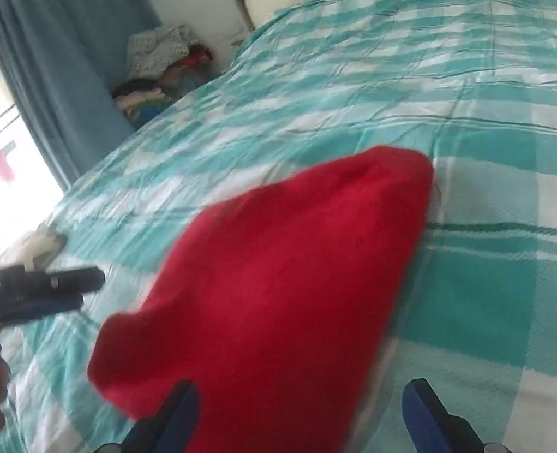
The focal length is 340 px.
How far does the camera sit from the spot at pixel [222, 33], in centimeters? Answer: About 194.4 cm
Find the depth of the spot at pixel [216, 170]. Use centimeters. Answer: About 45.0 cm
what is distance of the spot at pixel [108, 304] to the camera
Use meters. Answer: About 0.335 m
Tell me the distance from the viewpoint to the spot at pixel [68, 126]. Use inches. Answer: About 63.6 in
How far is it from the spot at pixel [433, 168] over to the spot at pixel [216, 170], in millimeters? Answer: About 290 mm
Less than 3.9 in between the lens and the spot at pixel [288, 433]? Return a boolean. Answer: False
